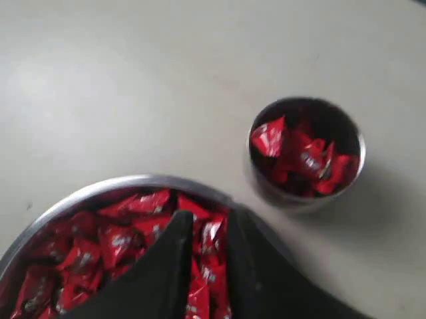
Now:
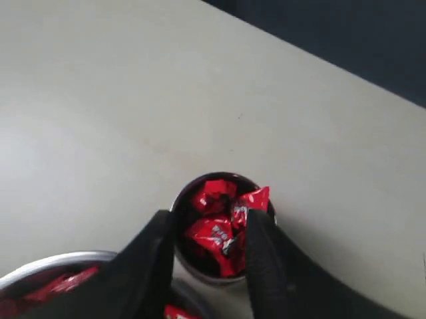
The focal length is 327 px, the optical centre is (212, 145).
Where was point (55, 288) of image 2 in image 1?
[127, 207]
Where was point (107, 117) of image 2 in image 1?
[175, 47]
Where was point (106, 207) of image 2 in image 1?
[173, 137]
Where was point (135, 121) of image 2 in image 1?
[203, 52]
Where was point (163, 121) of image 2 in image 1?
[232, 54]
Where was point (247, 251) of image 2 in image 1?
on the gripper
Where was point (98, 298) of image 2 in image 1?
on the gripper
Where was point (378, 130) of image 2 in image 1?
out of view
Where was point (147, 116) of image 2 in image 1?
[216, 48]
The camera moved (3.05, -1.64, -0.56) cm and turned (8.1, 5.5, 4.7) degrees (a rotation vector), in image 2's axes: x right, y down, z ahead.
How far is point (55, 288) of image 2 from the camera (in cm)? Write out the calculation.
Same point in image 1: (127, 207)
Lens distortion: small
With the camera's turn undone = (127, 207) rotated by (-8.1, -5.5, -4.7) degrees = (96, 268)
Parallax in x = 96 − 55 = 41 px
Pixels from centre = 96 − 212 = -116 px
Depth = (focal length × move right − pixels from centre × move ahead) / parallax = (327 × 3.05 − (-116) × (-0.56)) / 41 = (997.35 − 64.96) / 41 = 932.39 / 41 = 22.7 cm
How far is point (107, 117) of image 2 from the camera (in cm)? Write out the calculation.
Same point in image 1: (175, 47)
Lens distortion: small
With the camera's turn undone = (175, 47) rotated by (-8.1, -5.5, -4.7) degrees = (138, 99)
Parallax in x = 138 − 107 = 31 px
Pixels from centre = 138 − 212 = -74 px
Depth = (focal length × move right − pixels from centre × move ahead) / parallax = (327 × 3.05 − (-74) × (-0.56)) / 31 = (997.35 − 41.44) / 31 = 955.91 / 31 = 30.8 cm
